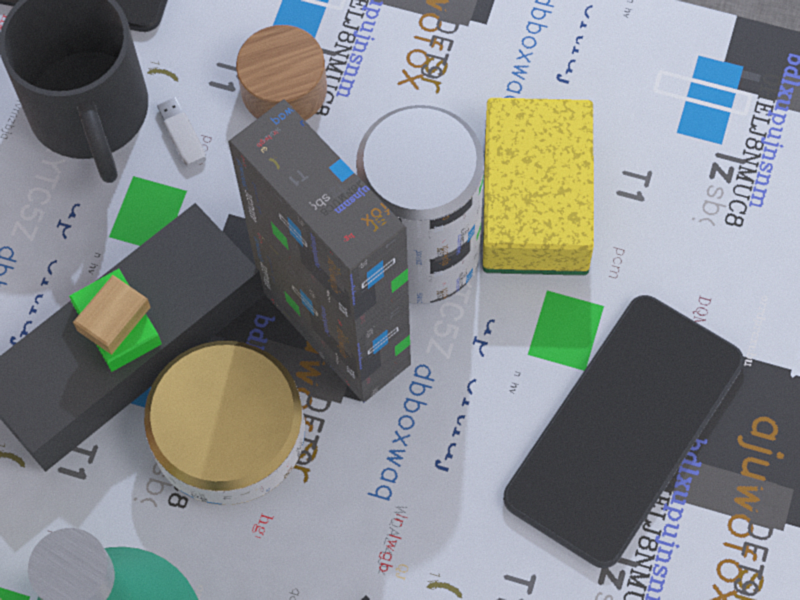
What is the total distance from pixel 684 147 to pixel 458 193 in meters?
0.201

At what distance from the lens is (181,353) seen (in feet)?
3.454

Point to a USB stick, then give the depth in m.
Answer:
(182, 133), 1.108 m

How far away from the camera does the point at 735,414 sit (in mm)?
1045

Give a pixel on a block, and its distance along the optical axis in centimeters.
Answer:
[73, 371], 102.4 centimeters

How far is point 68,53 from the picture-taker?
1.131m

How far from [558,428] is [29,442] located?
11.23 inches

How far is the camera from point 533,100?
3.531ft

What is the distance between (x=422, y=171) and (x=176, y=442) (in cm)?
19.6

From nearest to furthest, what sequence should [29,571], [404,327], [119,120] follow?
[29,571] → [404,327] → [119,120]

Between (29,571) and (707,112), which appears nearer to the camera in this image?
(29,571)

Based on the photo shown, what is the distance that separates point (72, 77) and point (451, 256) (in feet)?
0.890

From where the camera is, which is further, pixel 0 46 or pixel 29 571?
pixel 0 46

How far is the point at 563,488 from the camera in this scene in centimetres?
102.3

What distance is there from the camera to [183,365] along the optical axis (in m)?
1.024

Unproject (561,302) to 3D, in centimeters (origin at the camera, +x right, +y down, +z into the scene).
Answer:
(9.1, 0.1, 107.2)

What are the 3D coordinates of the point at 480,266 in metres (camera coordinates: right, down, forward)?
(0.046, -0.019, 1.081)

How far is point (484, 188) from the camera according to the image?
1.081 metres

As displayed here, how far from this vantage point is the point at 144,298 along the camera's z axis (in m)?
1.007
